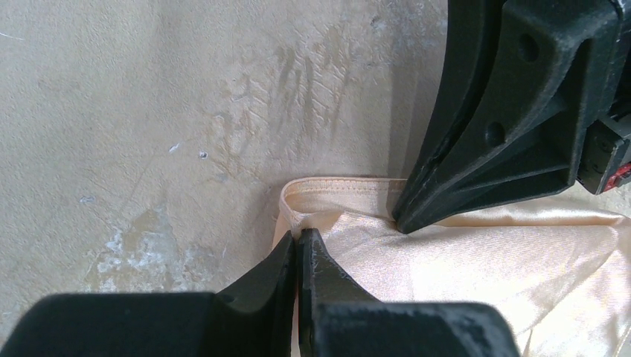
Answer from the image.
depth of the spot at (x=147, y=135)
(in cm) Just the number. 14.6
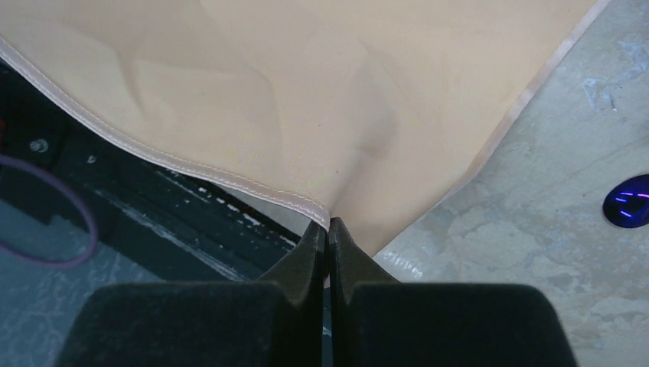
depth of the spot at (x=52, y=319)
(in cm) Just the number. 37.4
